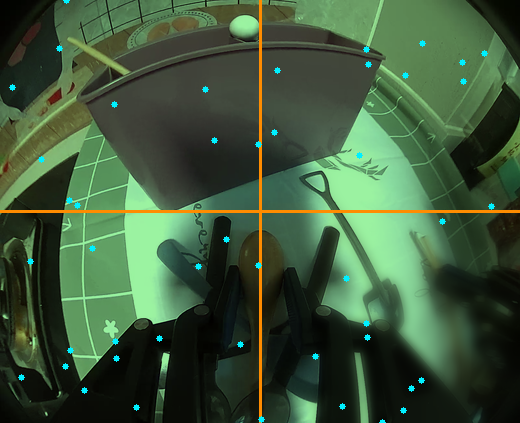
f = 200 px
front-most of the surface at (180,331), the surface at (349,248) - The surface at (180,331)
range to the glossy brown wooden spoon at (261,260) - 4.6 in
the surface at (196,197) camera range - 5.6 in
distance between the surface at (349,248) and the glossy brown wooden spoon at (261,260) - 2.8 in
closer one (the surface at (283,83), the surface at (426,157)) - The surface at (283,83)
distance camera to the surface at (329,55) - 3.0 in
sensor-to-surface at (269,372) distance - 3.9 in
